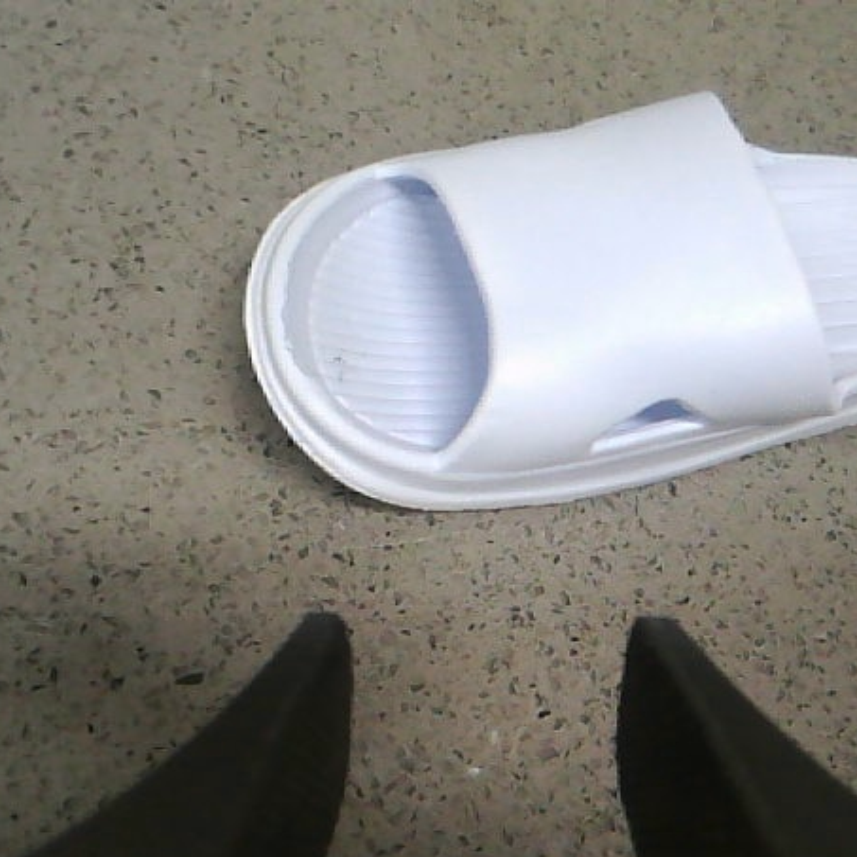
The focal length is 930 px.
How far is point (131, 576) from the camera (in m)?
0.200
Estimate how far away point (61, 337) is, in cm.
21.6
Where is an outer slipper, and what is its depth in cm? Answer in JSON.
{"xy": [634, 297], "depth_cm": 20.8}
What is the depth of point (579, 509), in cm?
24.1
